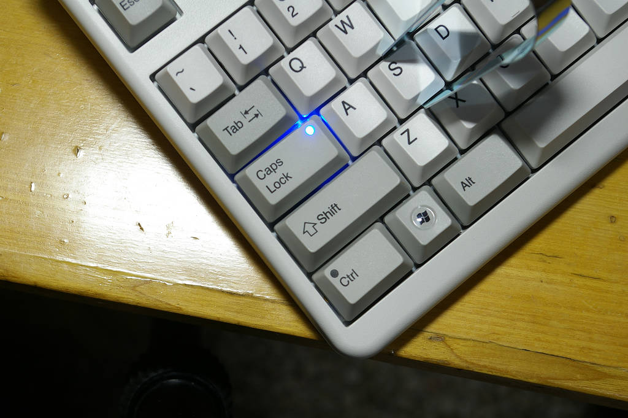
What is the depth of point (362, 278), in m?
0.426
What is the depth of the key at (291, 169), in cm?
43.0
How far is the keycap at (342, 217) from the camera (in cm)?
43.1
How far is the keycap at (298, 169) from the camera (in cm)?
43.0
